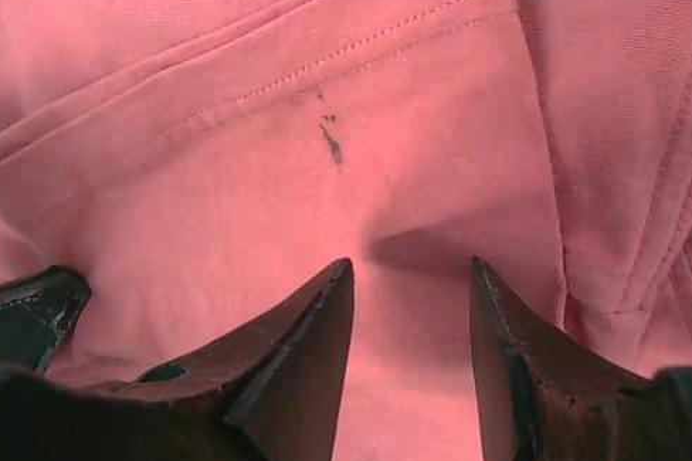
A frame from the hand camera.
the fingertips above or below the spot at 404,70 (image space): below
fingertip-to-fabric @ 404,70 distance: 5.3 cm
